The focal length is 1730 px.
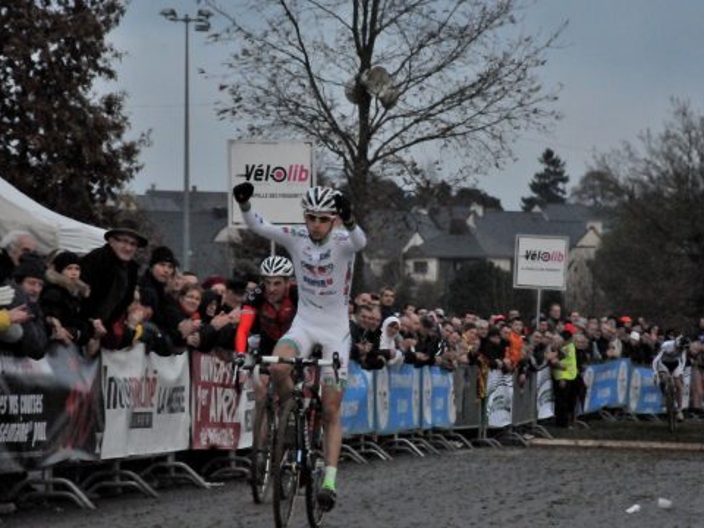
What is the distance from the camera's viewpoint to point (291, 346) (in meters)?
11.6

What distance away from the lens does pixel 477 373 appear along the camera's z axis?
23575 mm

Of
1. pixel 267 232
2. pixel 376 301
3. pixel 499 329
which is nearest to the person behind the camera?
pixel 267 232

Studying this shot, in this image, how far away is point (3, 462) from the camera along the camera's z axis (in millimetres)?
11873

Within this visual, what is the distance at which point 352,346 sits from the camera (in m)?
18.7

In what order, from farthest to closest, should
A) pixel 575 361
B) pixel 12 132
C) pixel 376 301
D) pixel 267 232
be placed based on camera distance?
pixel 12 132, pixel 575 361, pixel 376 301, pixel 267 232

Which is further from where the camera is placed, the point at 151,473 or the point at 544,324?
the point at 544,324

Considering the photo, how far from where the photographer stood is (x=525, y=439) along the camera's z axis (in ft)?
80.9

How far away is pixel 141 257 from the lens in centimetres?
5615

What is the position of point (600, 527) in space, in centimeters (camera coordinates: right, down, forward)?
(172, 182, 1194)

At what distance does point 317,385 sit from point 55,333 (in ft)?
7.29

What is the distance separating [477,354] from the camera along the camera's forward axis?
23.7m

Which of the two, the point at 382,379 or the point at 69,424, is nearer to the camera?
the point at 69,424

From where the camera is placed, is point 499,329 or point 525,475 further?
point 499,329

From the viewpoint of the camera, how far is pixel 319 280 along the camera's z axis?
11.8m

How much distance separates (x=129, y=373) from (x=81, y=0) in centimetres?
2265

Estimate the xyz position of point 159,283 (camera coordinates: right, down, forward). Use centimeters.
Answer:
(-173, 18, 1554)

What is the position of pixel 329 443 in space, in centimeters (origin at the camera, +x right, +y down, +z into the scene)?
(-15, 119, 1139)

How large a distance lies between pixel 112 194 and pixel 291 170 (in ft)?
58.2

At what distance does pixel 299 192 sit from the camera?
18664 millimetres

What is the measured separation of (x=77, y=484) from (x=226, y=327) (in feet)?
8.82

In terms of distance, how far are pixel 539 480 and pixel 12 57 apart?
800 inches

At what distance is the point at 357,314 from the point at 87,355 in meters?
6.41
